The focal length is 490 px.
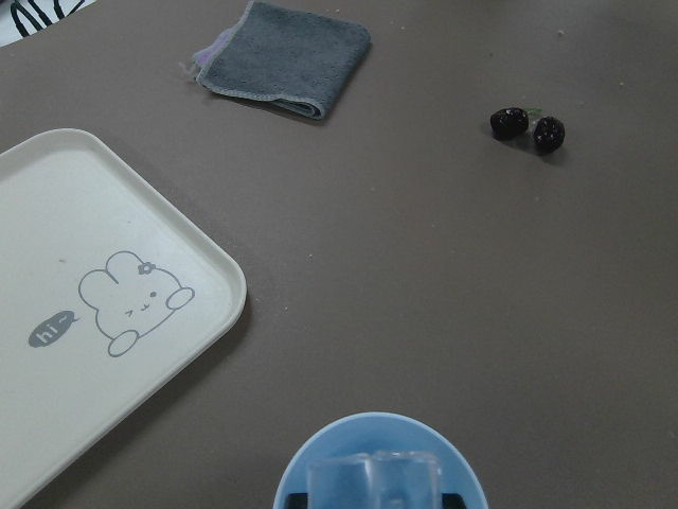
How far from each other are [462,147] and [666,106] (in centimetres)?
19.5

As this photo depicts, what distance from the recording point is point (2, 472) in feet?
0.82

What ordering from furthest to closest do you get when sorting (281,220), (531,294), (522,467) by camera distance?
1. (281,220)
2. (531,294)
3. (522,467)

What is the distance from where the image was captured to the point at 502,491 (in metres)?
0.26

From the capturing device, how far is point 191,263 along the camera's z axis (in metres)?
0.32

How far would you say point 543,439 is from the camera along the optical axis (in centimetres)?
27.0

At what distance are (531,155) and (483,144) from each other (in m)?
0.04

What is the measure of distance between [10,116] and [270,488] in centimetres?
35.3

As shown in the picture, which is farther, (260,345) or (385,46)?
(385,46)

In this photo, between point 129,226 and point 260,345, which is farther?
point 129,226

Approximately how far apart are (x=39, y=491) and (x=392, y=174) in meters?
0.29

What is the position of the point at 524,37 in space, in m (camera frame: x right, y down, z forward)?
(0.179, -0.212, 0.474)

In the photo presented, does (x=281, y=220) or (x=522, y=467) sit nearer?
(x=522, y=467)

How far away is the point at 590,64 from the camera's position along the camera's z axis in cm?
45.4

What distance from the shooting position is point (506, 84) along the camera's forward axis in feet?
1.43

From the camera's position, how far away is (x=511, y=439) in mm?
269

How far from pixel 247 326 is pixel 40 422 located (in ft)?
0.40

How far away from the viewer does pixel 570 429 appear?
273mm

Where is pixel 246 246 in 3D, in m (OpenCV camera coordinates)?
(-0.063, -0.007, 0.332)

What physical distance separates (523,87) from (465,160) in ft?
0.36

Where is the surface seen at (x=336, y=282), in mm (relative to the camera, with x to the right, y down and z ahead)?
(-2, 16, 319)

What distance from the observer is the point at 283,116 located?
0.40 meters

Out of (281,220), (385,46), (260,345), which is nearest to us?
(260,345)
